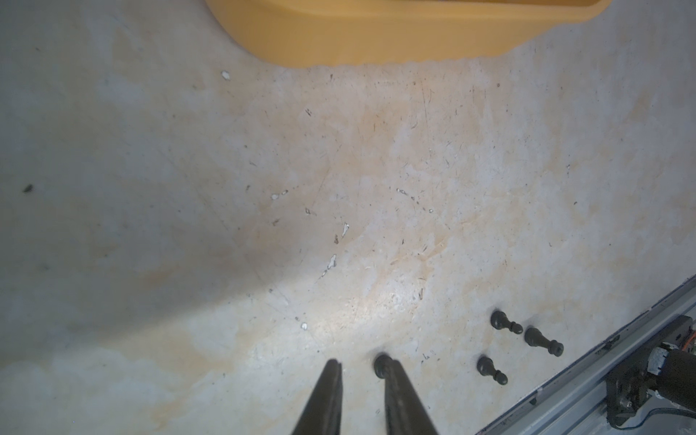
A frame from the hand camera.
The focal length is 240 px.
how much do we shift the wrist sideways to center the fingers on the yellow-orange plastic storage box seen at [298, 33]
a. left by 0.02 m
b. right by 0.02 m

a

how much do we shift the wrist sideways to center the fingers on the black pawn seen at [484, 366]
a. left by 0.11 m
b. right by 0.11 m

b

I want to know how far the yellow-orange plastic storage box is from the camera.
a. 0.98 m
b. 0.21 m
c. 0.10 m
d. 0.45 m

c

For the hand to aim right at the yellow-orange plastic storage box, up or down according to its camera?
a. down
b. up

b

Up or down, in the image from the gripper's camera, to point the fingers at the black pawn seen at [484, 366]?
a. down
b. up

a

